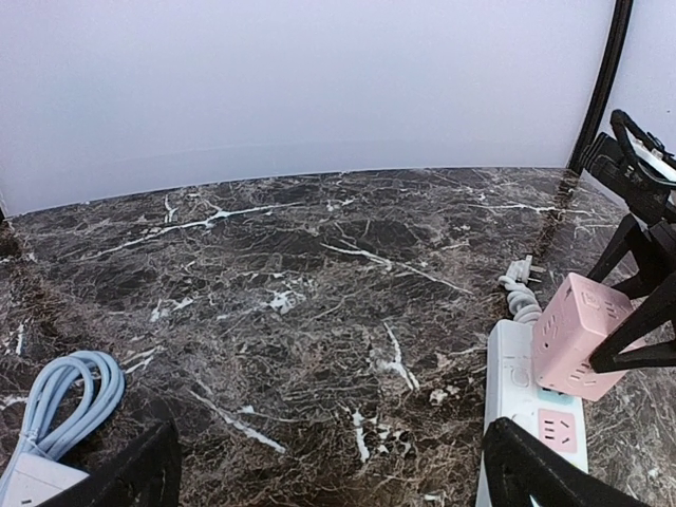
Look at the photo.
Input: Would an on-camera flash light the plug at (x=520, y=269) less strongly than the white power strip at (x=552, y=416)?
Output: yes
Input: Which direction should the plug at (x=520, y=269) be pushed, toward the camera or away from the camera, so it ends up the same distance from the lens as the white power strip at (x=552, y=416)?
Output: toward the camera
Input: If this photo were rotated a quarter turn anticlockwise, which part would the plug at (x=520, y=269) end up in, top or bottom?
Output: top
